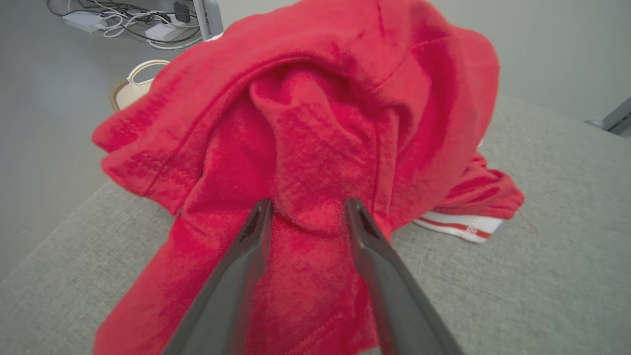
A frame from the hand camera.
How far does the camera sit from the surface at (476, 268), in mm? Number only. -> 129
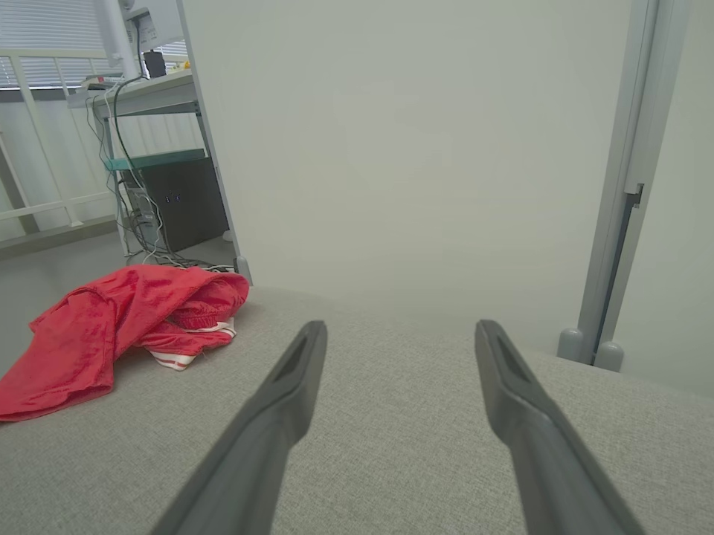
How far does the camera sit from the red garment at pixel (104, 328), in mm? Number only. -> 396
